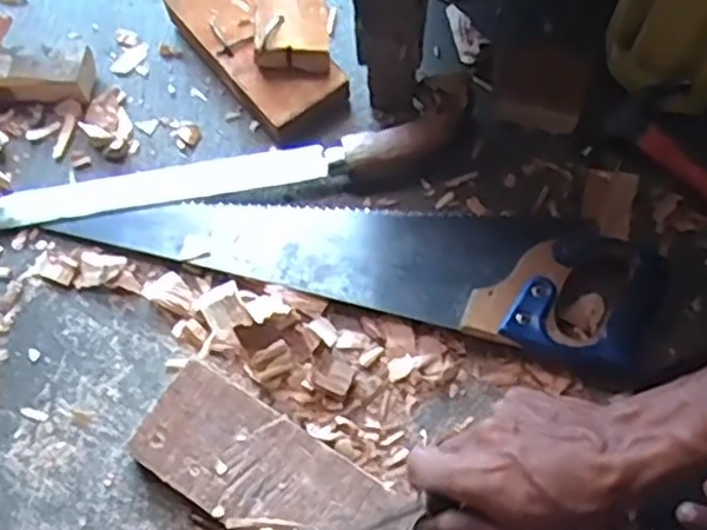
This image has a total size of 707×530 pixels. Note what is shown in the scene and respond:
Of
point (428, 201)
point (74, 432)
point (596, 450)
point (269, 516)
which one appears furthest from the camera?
point (428, 201)

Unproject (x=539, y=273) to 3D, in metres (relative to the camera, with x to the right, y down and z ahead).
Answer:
(0.141, 0.007, 0.582)

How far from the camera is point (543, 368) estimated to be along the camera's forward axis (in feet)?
1.894

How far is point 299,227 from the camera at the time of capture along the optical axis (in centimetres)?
61.7

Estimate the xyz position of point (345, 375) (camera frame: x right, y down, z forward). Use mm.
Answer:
(-6, 83, 579)

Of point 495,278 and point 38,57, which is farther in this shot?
point 38,57

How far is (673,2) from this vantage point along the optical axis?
58.1 cm

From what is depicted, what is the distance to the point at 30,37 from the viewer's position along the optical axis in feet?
2.239

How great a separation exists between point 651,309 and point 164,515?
0.395 m

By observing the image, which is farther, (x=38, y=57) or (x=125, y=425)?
(x=38, y=57)

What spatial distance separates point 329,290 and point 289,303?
3.3 centimetres

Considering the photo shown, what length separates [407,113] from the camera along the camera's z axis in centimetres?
66.4

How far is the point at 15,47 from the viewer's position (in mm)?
678

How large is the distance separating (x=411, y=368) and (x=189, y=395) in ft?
0.541

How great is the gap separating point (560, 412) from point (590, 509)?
5.7 centimetres

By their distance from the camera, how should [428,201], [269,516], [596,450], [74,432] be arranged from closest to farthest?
[596,450], [269,516], [74,432], [428,201]

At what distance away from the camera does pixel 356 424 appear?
22.14 inches

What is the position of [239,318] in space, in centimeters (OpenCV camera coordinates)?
(-8.5, 4.0, 57.8)

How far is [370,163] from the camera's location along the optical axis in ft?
2.038

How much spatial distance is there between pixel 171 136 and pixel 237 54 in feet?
0.295

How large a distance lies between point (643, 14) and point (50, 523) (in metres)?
0.598

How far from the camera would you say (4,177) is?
0.656 meters

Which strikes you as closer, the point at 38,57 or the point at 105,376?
the point at 105,376
